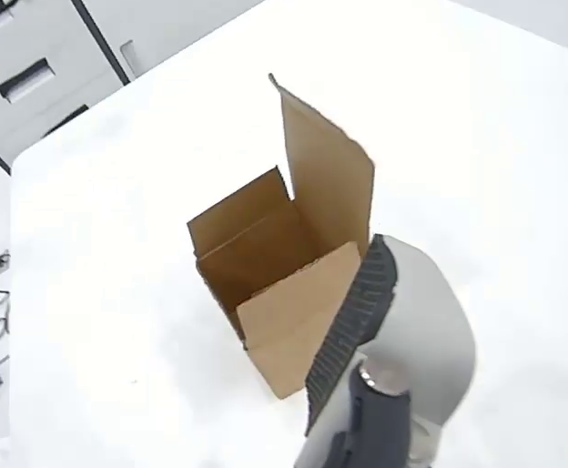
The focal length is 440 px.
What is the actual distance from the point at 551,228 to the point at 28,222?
545mm

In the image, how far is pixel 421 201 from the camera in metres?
0.384

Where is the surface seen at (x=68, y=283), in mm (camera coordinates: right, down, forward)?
(-232, 52, 436)

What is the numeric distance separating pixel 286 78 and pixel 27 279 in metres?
0.392

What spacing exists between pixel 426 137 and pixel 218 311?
9.44 inches

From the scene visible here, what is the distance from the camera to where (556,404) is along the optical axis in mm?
272

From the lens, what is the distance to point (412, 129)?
43.4 cm

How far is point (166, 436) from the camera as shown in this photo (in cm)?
30.9

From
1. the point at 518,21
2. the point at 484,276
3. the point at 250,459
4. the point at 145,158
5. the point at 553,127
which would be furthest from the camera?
the point at 518,21

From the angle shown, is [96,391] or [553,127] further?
[553,127]

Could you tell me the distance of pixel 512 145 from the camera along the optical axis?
1.288 feet

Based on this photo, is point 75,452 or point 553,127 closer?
point 75,452

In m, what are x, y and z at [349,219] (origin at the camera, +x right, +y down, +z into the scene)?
(0.033, -0.008, 0.244)

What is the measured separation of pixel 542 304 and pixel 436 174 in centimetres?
13.3

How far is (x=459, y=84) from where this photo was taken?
1.483 ft

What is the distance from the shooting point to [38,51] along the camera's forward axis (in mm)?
783

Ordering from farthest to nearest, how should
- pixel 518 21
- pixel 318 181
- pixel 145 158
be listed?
pixel 518 21 → pixel 145 158 → pixel 318 181

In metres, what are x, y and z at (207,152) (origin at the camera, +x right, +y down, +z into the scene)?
(-0.089, -0.097, 0.505)

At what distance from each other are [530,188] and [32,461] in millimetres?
446

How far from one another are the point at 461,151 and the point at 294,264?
178mm

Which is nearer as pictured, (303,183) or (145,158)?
(303,183)

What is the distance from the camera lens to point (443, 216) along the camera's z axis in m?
0.370

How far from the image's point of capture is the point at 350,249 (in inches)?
9.14
